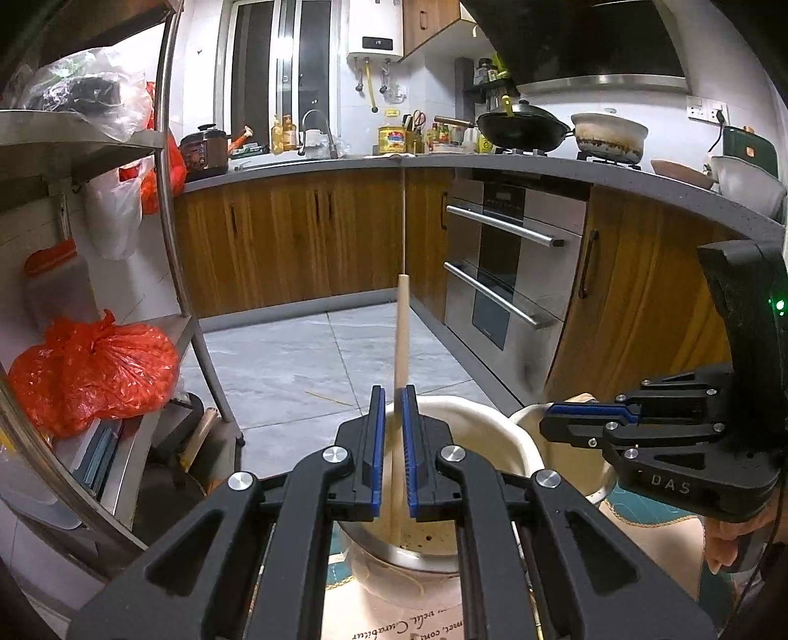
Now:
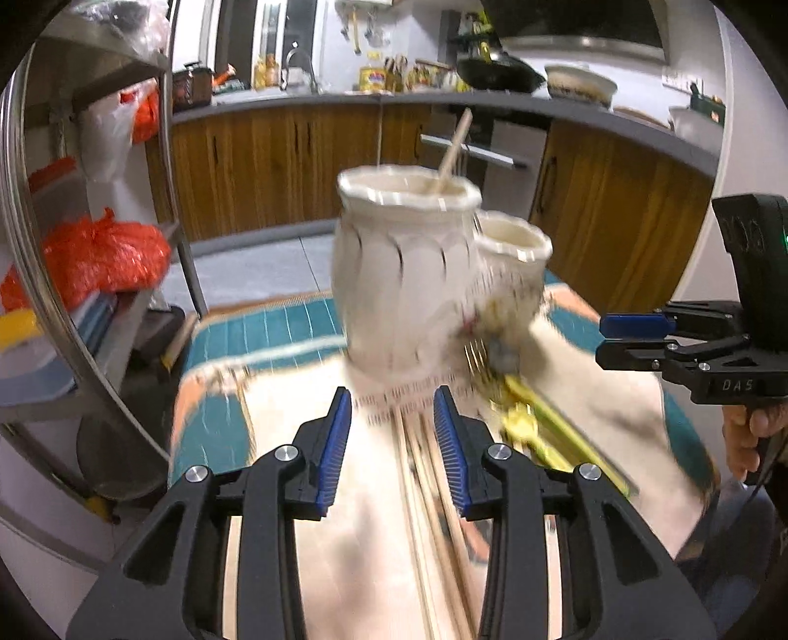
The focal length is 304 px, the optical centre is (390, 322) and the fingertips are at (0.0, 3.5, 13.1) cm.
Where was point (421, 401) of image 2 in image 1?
[445, 628]
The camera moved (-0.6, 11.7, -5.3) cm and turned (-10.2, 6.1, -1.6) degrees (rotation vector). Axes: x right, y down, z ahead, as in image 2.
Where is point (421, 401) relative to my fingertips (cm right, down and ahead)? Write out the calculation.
Same point in image 1: (445, 628)
Lens distortion: too large to triangulate
Depth by eye ≈ 20.5 cm
Right of the camera = (x - centre x) * depth / focal length = (421 - 390) * 20.5 / 304 = 2.1 cm
Down from the camera = (y - centre y) * depth / focal length = (401 - 322) * 20.5 / 304 = 5.3 cm
Offset = (right, down, depth) - fingertips = (2.1, 5.3, 20.5) - (0.0, 3.5, 13.1) = (2.1, 1.8, 7.4) cm
If I closed now, would that point be between the fingertips? no
